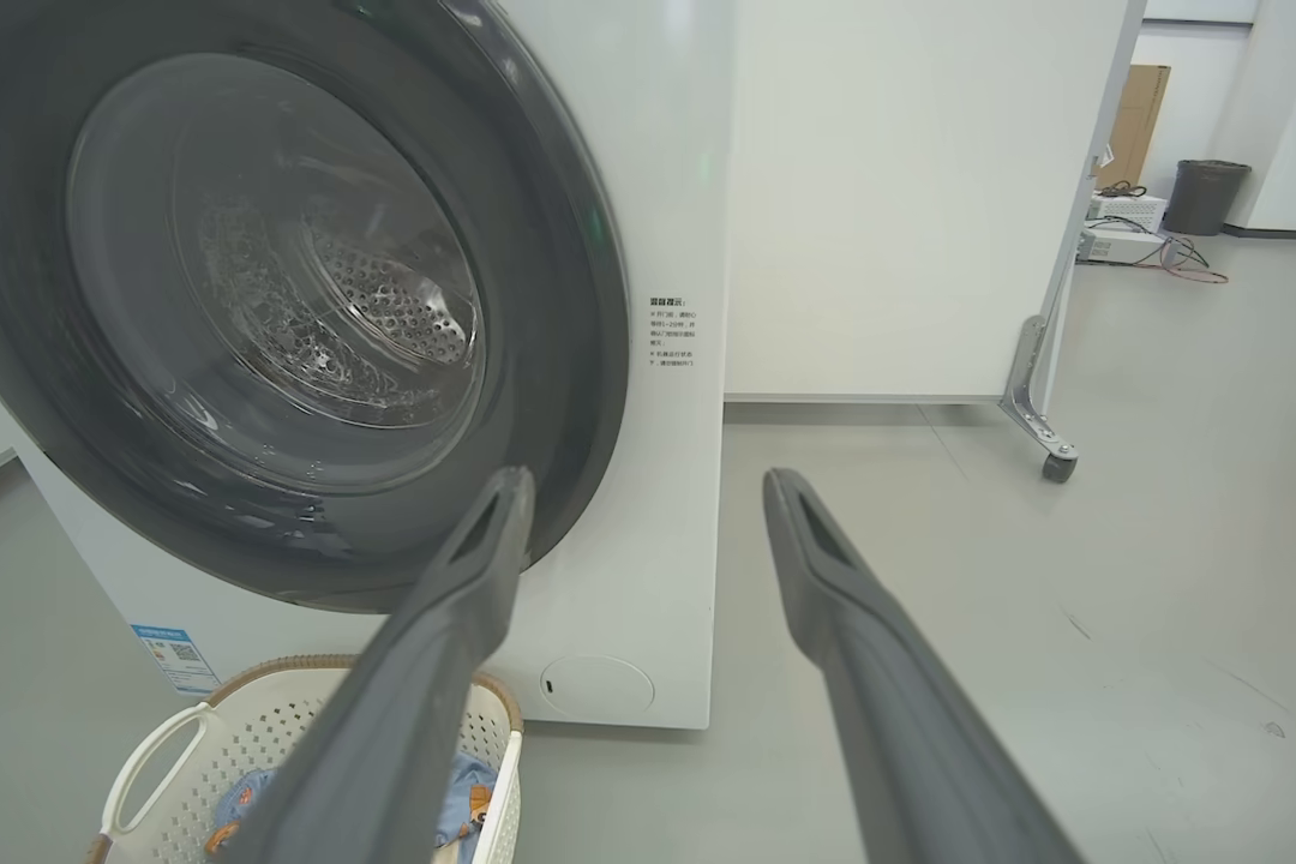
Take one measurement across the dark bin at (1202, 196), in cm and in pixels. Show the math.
Actual size ≈ 21.8 cm
Endpoints: (1174, 189), (1231, 204)
Size in pixels = √((1231 - 1174)² + (204 - 189)²) = 59 px
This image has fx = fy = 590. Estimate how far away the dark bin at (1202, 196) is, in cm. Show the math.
Distance from the camera = focal length × actual size / size in pixels = 590 × 21.8 / 59 = 218.0 cm
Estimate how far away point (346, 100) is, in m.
0.312
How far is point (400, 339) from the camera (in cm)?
43.8
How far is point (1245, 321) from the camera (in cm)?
153.5
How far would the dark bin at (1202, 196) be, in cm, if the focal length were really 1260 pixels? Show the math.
Distance from the camera = focal length × actual size / size in pixels = 1260 × 21.8 / 59 = 465.6 cm
